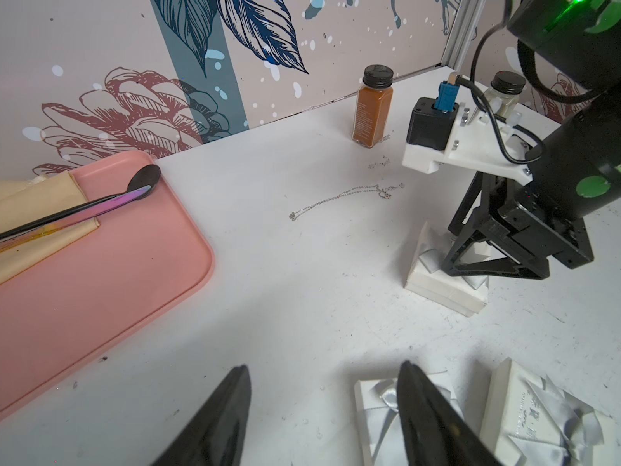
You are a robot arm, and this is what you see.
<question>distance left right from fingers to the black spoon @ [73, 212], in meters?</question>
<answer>About 0.310 meters left, I think.</answer>
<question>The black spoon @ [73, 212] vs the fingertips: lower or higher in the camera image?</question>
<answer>In the camera image, the black spoon @ [73, 212] appears higher than the fingertips.</answer>
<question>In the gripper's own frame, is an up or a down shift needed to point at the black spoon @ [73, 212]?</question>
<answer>Go down.</answer>
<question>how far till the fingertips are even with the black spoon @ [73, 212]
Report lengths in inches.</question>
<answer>9.3 inches or so.</answer>
